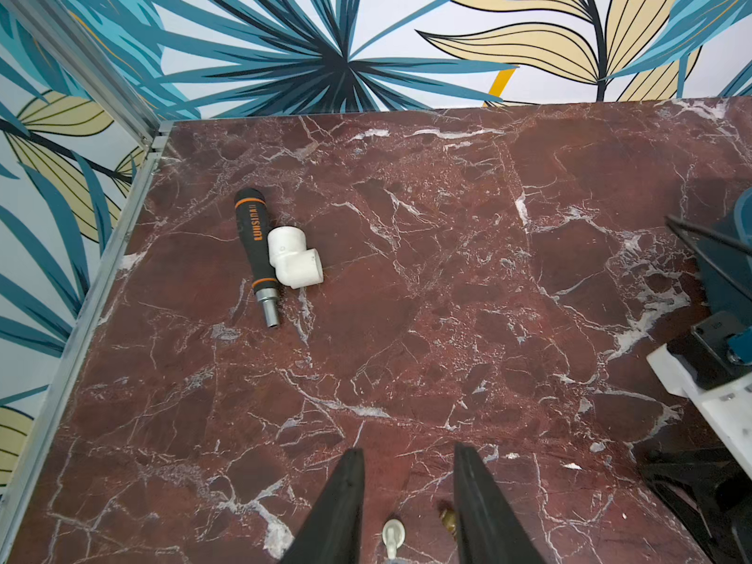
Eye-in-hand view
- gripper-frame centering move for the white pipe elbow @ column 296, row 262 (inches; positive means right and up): (-4.4, -1.6)
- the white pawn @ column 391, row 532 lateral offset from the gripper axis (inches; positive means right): -0.5
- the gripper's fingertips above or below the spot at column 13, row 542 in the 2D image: above
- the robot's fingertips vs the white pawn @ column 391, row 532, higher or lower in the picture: higher
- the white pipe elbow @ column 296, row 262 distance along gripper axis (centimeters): 22.7
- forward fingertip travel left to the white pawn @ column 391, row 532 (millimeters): 71
